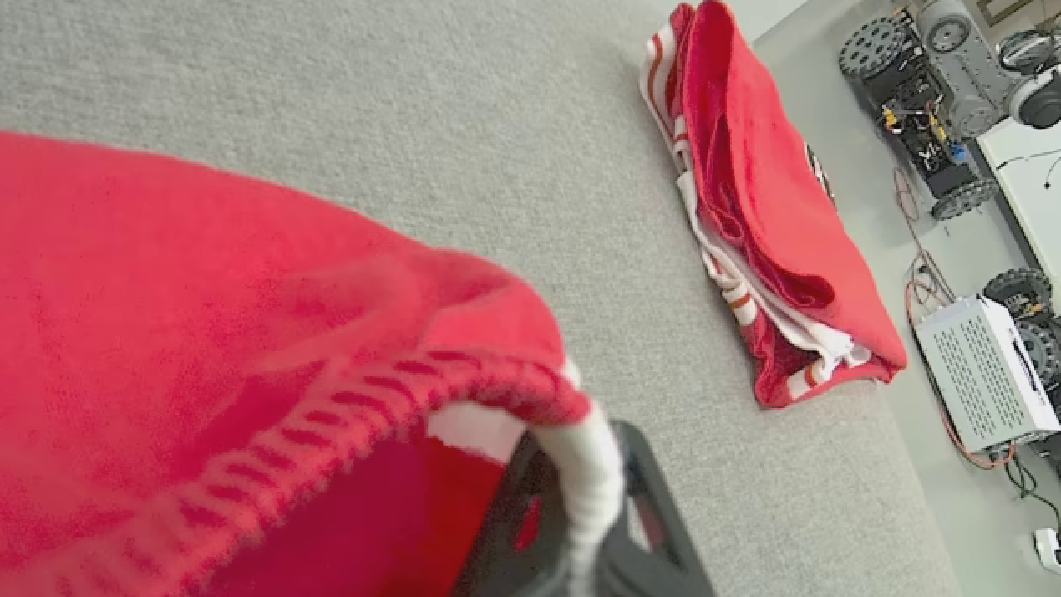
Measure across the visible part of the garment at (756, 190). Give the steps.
Actual span ~ 18.9 cm
Edges: (682, 5), (835, 383)
Apparent span = sqrt((835 - 682)**2 + (383 - 5)**2) = 408 px
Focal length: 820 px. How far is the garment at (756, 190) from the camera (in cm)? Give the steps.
Depth = focal length * actual span / apparent span = 820 * 18.9 / 408 = 38.0 cm
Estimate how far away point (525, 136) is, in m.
0.296
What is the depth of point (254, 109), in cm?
20.4
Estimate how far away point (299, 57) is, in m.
0.224
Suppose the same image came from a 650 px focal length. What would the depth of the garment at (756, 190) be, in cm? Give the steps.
Depth = focal length * actual span / apparent span = 650 * 18.9 / 408 = 30.1 cm
